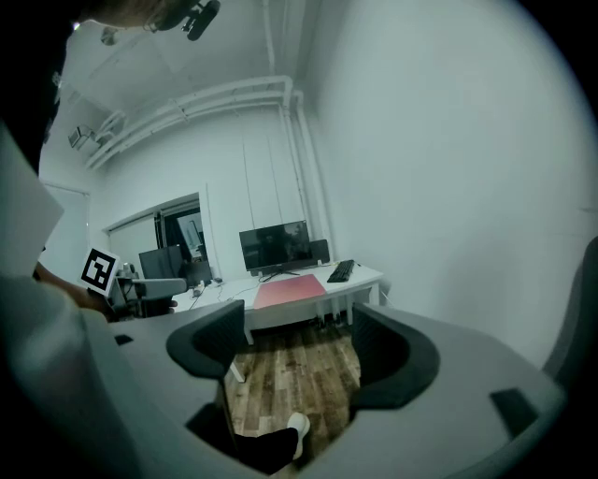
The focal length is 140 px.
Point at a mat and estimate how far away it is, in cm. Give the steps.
Location: (290, 291)
Opposite edges: (256, 297), (320, 284)
Size in the image = √((320 - 256)² + (297 - 284)²) = 65 px
Real size ≈ 45.4 cm
Depth = focal length · real size / size in the image = 140 · 45.4 / 65 = 97.8 cm
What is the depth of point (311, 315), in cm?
161.3
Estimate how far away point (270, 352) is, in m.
1.220
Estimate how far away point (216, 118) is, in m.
1.449
